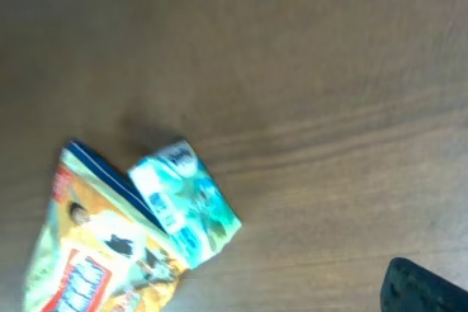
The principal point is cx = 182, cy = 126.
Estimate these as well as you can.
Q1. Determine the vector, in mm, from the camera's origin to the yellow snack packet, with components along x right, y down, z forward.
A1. (-58, 106, 318)

